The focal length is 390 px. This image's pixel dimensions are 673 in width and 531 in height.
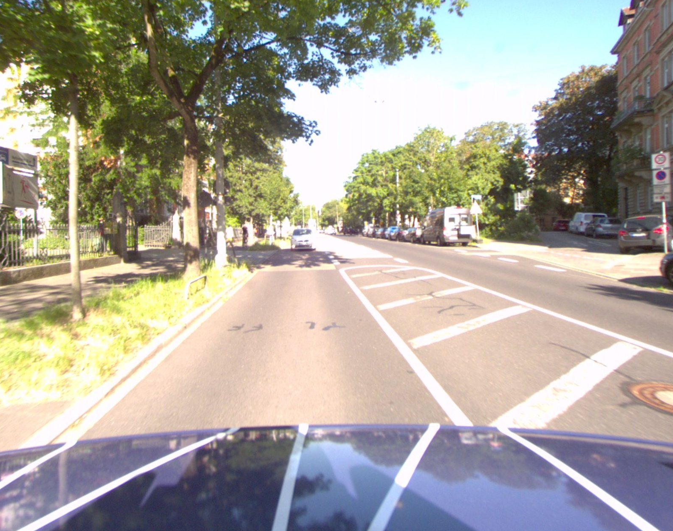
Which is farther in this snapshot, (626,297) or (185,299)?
(626,297)

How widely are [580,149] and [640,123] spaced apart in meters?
10.9

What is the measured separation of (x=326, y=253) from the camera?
2164 cm

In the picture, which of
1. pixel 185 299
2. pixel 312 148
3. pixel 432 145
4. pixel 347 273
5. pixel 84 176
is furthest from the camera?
pixel 432 145

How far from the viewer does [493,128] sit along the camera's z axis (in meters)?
64.7

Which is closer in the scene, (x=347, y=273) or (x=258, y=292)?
(x=258, y=292)

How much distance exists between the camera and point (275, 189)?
29998mm

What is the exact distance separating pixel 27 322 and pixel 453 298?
7907 mm

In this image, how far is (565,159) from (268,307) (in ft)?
147

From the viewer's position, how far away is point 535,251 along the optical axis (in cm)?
2083

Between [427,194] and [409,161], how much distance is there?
1093 cm

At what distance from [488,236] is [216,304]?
2944 cm

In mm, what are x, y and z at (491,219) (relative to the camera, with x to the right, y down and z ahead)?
(13166, -4122, 34536)

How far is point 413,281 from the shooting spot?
10.9m

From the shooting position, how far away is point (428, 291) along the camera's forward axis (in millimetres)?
9381

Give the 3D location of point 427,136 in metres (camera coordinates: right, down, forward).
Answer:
(11.39, -16.55, 49.43)

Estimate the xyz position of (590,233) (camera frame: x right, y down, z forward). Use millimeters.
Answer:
(18734, -2549, 30563)

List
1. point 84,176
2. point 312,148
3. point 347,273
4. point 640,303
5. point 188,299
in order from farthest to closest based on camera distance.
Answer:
point 84,176, point 347,273, point 312,148, point 640,303, point 188,299

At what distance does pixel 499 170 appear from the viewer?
40032 mm

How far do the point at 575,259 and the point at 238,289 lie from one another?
13.8 metres

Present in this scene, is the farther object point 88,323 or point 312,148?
point 312,148

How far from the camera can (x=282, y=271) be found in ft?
46.5

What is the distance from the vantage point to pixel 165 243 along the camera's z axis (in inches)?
995
